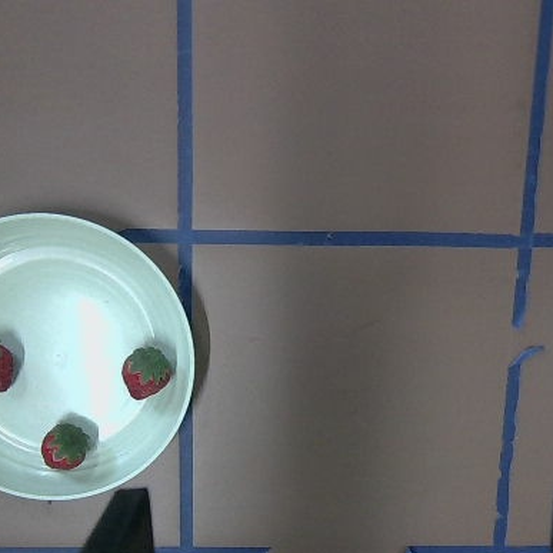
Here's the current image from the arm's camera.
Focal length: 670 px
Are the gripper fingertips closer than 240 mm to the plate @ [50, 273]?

No

